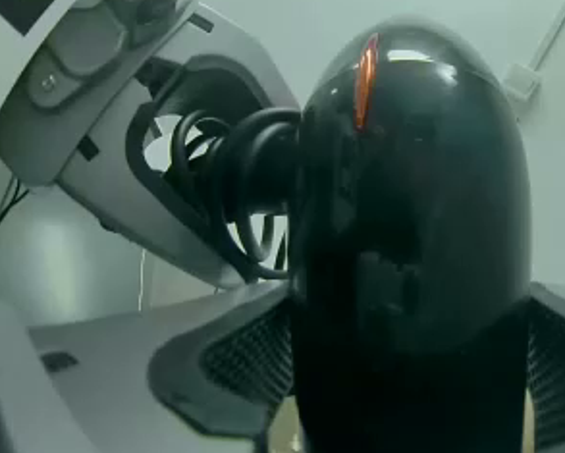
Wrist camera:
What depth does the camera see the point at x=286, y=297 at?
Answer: 0.115 metres
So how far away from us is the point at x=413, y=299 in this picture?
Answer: 0.082 metres
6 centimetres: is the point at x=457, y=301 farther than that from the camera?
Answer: yes
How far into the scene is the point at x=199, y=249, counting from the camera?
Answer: 0.131 metres
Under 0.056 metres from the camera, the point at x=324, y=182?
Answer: no
